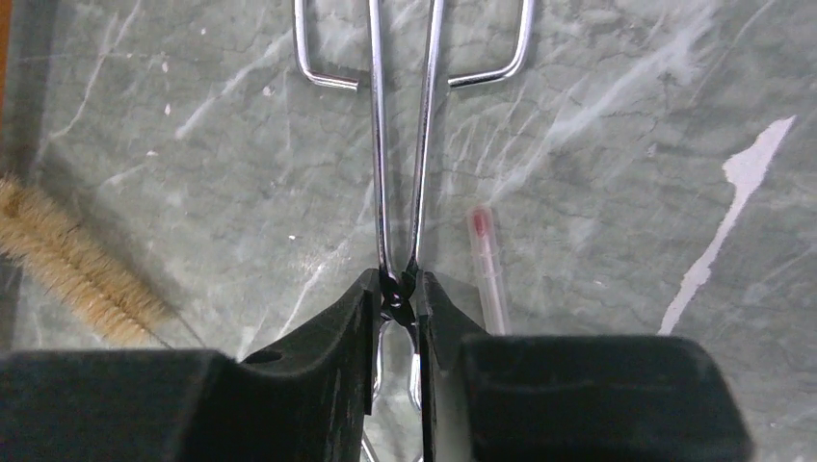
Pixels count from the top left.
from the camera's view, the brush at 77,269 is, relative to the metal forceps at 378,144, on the left.
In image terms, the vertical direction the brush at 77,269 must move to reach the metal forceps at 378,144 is up.
